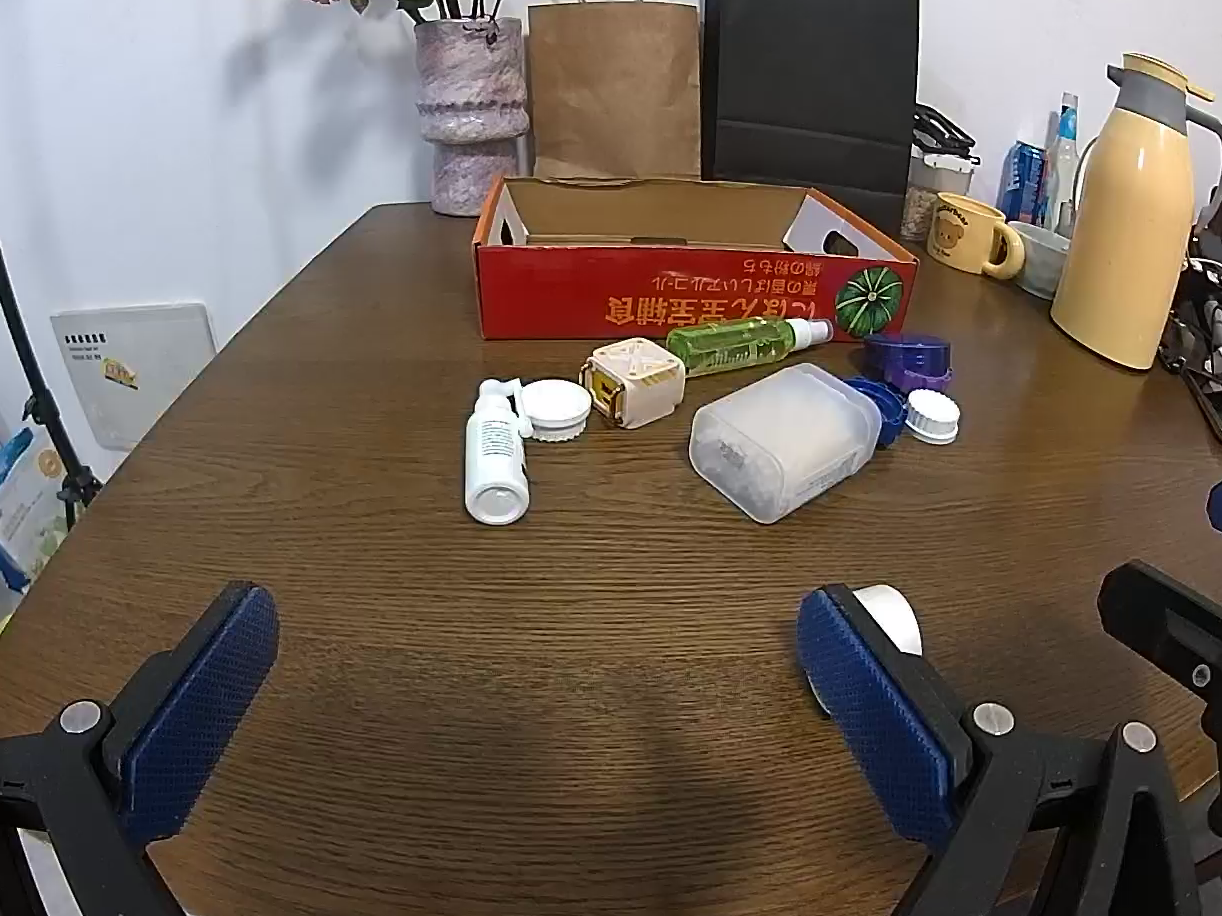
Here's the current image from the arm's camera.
Which way would a fan aimed from the yellow mug at the white bottle located at 498,454 push the air, left or right as seen by the camera?
Answer: Left.
If the yellow mug tows the green spray bottle located at 746,345 behind it, which way is the pair heading in the image, right or left?
Answer: Right.
Put a dot at the midpoint of the green spray bottle located at 746,345 and the white lid: is the green spray bottle located at 746,345 to the dot's left or right?
Answer: Right.
If the camera moved only as far as the yellow mug is away, would it still fall short of the white lid?
Answer: No.
Switching sharp focus from the yellow mug to the green spray bottle located at 746,345, should the focus distance move nearer or farther?
Answer: Nearer.
